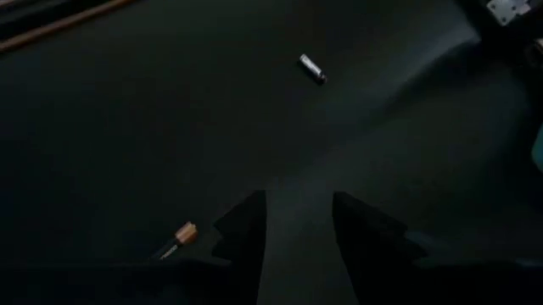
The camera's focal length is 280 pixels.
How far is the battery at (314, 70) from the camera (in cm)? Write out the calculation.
Actual size ≈ 4.6 cm
Edge pixels: (301, 55), (325, 82)
Size in pixels = sqrt((325 - 301)^2 + (82 - 55)^2) = 36 px
Distance = focal length * actual size / size in pixels = 280 * 4.6 / 36 = 35.8 cm
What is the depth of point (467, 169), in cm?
40.4
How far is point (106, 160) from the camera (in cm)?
25.3
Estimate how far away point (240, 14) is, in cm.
34.2
